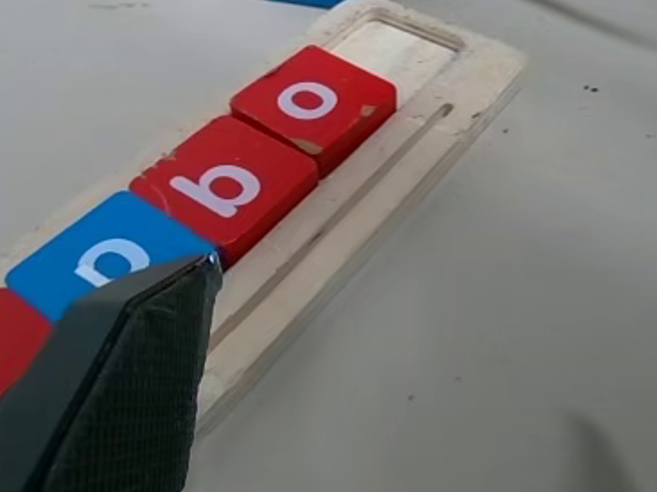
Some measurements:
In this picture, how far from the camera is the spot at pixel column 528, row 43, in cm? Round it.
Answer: Approx. 20 centimeters
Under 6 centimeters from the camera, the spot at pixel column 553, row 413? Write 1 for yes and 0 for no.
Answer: 0
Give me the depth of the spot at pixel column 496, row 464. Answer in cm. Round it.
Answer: Approx. 12 centimeters
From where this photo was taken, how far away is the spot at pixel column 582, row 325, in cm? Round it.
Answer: Approx. 14 centimeters
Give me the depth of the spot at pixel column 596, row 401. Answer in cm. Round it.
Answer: Approx. 13 centimeters
